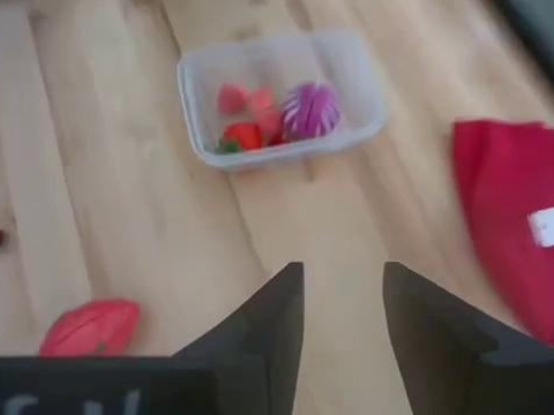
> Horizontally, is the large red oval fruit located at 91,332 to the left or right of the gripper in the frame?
left
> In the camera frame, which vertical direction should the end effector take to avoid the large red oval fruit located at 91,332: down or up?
up
